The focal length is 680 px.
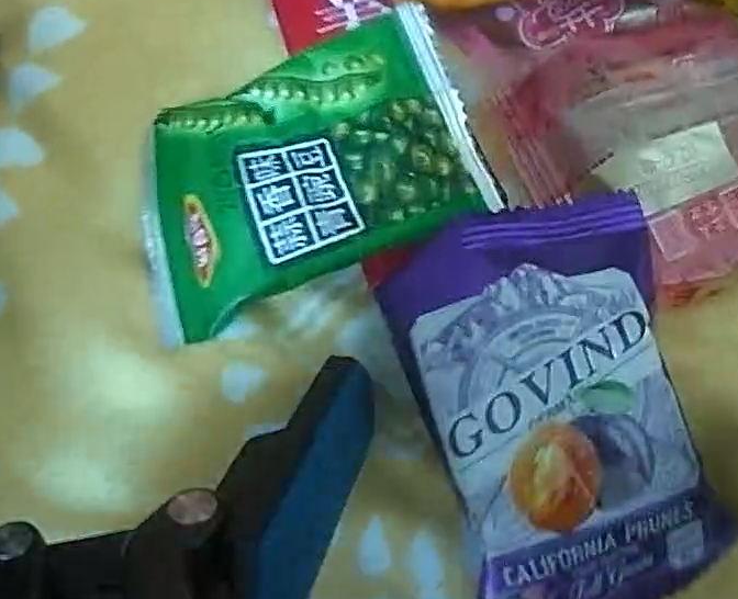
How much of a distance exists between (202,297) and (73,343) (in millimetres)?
28

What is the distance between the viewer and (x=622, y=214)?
0.116 metres

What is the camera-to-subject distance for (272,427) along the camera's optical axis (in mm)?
116

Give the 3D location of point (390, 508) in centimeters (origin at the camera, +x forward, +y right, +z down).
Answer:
(11.0, 0.2, 3.5)

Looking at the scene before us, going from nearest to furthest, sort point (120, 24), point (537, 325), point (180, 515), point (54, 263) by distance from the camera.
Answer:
point (180, 515)
point (537, 325)
point (54, 263)
point (120, 24)

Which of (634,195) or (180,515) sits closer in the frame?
(180,515)

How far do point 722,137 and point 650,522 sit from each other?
0.081m

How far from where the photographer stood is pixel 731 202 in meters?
0.121

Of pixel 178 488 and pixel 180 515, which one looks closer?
pixel 180 515

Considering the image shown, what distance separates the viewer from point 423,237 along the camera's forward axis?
124mm

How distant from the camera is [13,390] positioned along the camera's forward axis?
0.380ft

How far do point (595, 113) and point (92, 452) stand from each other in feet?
0.381

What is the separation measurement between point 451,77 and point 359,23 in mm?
24

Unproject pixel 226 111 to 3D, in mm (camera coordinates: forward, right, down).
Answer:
(129, -29, -36)

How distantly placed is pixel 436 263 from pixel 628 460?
1.80 inches

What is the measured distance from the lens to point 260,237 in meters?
0.122

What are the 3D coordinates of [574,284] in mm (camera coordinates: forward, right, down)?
(108, 34, -2)

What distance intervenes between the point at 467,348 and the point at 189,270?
0.178 feet

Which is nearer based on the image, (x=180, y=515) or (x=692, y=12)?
(x=180, y=515)

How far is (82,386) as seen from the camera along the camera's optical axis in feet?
0.384

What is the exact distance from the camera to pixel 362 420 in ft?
0.364

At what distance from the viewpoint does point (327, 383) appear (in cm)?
10.8

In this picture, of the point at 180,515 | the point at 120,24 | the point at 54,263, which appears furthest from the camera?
the point at 120,24
